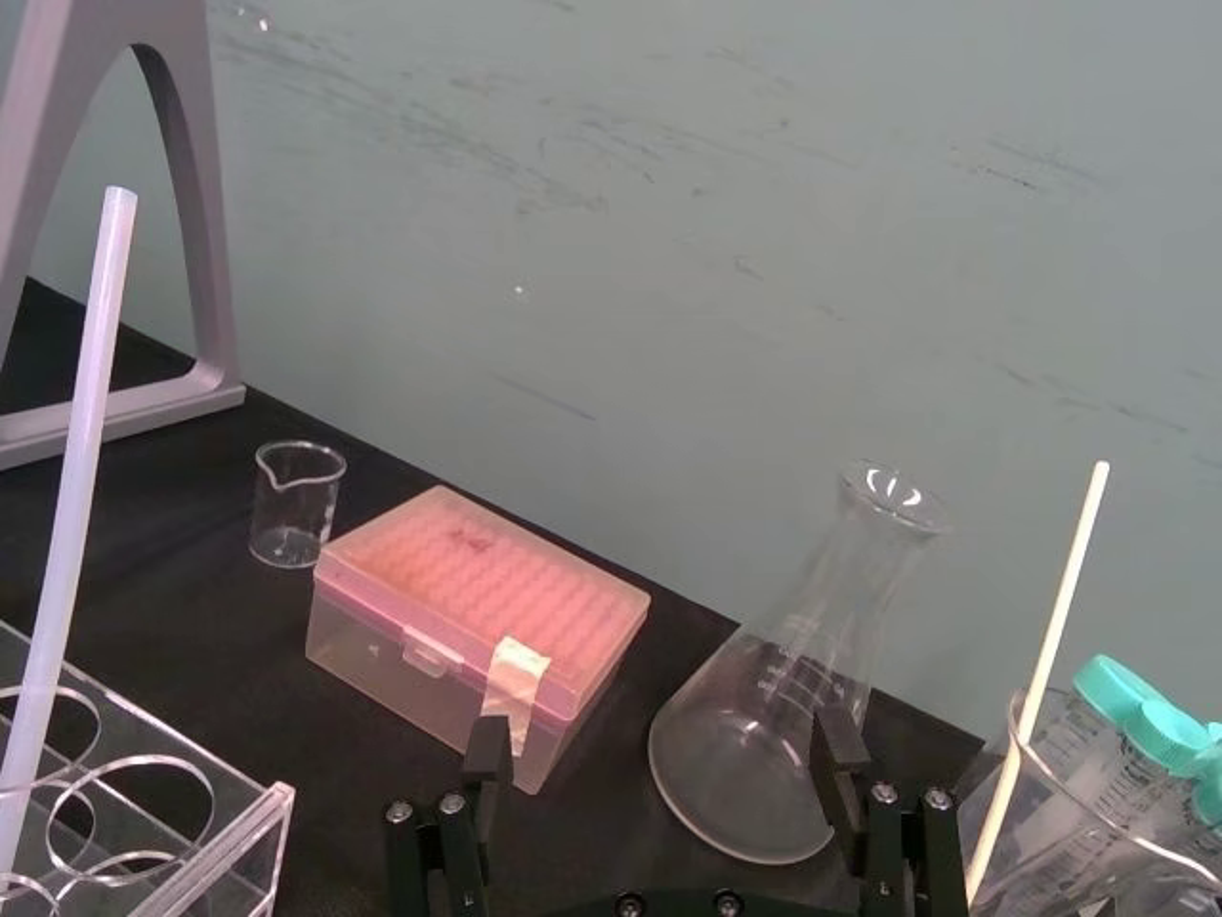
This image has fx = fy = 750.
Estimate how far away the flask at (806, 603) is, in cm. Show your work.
True span ~ 15.6 cm
Edges: (718, 848), (856, 465)
Span in the image = sqrt((856 - 718)**2 + (848 - 465)**2) = 407 px
Depth = focal length * true span / span in the image = 750 * 15.6 / 407 = 28.7 cm
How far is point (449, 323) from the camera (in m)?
0.733
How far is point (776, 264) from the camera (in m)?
0.620
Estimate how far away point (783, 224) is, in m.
0.608
